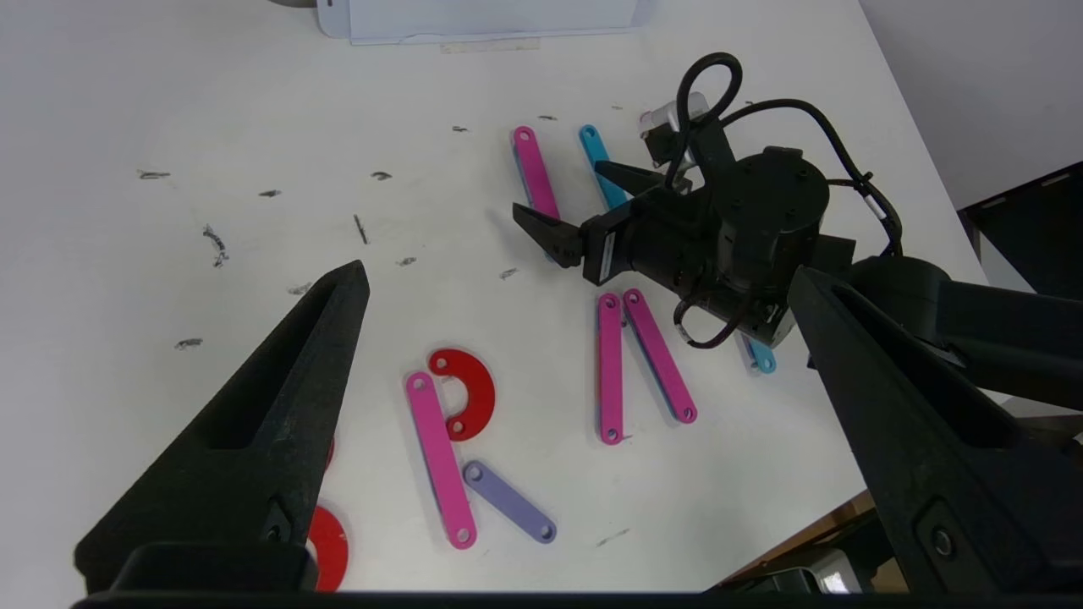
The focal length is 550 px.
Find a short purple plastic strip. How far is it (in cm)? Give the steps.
Position in the image: (497, 493)
Endpoints: (465, 466), (553, 539)
Size in the image = √((553 - 465)² + (539 - 466)²) = 114 px
Physical size ≈ 8.9 cm
Depth = focal length · physical size / size in the image = 550 · 8.9 / 114 = 42.9 cm
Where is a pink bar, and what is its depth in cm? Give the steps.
Position in the image: (611, 392)
Endpoints: (608, 293), (611, 444)
Size in the image = √((611 - 608)² + (444 - 293)²) = 151 px
Physical size ≈ 13.1 cm
Depth = focal length · physical size / size in the image = 550 · 13.1 / 151 = 47.7 cm
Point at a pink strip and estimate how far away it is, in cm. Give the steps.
Position in the image: (423, 398)
Endpoints: (415, 373), (466, 548)
Size in the image = √((466 - 415)² + (548 - 373)²) = 182 px
Physical size ≈ 13.1 cm
Depth = focal length · physical size / size in the image = 550 · 13.1 / 182 = 39.6 cm
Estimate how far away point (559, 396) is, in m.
0.455
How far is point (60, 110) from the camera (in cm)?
37.7
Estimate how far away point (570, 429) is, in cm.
45.2
